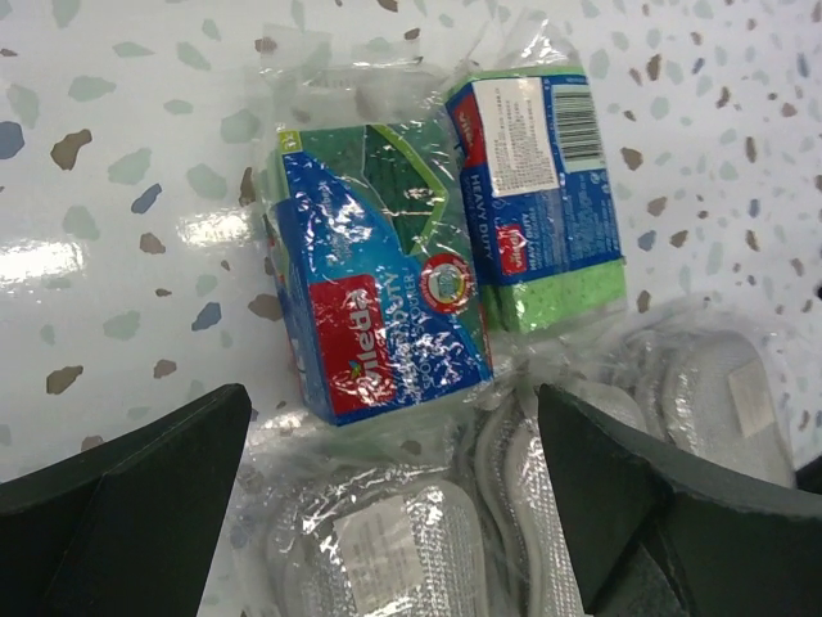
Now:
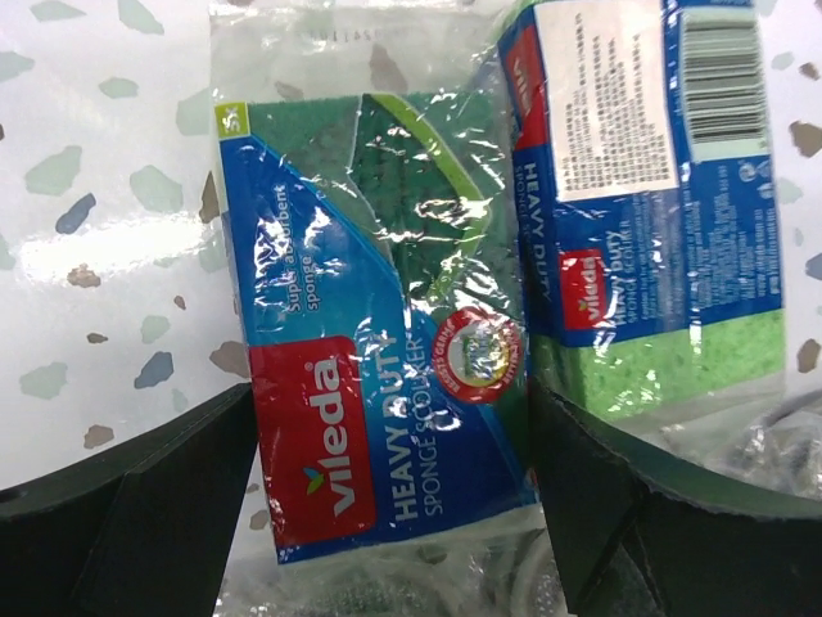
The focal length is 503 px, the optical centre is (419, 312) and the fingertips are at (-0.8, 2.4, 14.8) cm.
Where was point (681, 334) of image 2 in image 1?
[567, 275]
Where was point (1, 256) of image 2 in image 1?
[89, 229]
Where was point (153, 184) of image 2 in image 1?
[204, 177]
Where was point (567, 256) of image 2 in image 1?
[500, 230]
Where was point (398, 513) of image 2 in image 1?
[408, 387]
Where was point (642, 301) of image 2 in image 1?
[544, 255]
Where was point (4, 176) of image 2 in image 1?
[91, 169]
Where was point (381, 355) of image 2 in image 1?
[390, 285]
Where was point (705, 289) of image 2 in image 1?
[578, 247]
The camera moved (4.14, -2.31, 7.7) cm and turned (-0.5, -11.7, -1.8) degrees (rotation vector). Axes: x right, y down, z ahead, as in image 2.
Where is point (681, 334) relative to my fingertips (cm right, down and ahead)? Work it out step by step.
In image 1: (567, 275)
Lens distortion: small
With the camera's turn undone = (567, 275) rotated by (0.5, 11.7, 1.8) degrees = (689, 274)
Disparity in y = 274 - 334 = -60 px
Pixels from centre = 274 - 312 = -38 px
Depth = (focal length · move down - pixels from centre · move ahead) / disparity = (503 · (-2.31) - (-38) · 7.7) / (-60) = (-1161.93 - (-292.6)) / (-60) = -869.33 / (-60) = 14.5 cm
Right of the camera = (x - centre x) · depth / focal length = (681 - 419) · 14.5 / 503 = 7.6 cm
Down from the camera = (y - centre y) · depth / focal length = (334 - 312) · 14.5 / 503 = 0.6 cm
Offset = (right, down, depth) - fingertips = (7.6, 0.6, 14.5) - (-0.8, 2.4, 14.8) = (8.4, -1.8, -0.3) cm
Would the fingertips close on that exact spot? no
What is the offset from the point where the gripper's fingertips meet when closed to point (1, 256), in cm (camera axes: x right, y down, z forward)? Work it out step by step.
In image 1: (89, 229)
Lens distortion: small
With the camera's turn undone = (89, 229) rotated by (0.5, 11.7, 1.8) degrees = (222, 225)
Disparity in x = 222 - 1 = 221 px
Pixels from centre = 222 - 419 = -197 px
Depth = (focal length · move right - pixels from centre · move ahead) / disparity = (503 · 4.14 - (-197) · 7.7) / 221 = (2082.42 - (-1516.9)) / 221 = 3599.32 / 221 = 16.3 cm
Right of the camera ≈ -13.7 cm
Down from the camera ≈ -1.9 cm
Offset = (right, down, depth) - fingertips = (-13.7, -1.9, 16.3) - (-0.8, 2.4, 14.8) = (-12.9, -4.3, 1.5) cm
Would the fingertips close on that exact spot? no
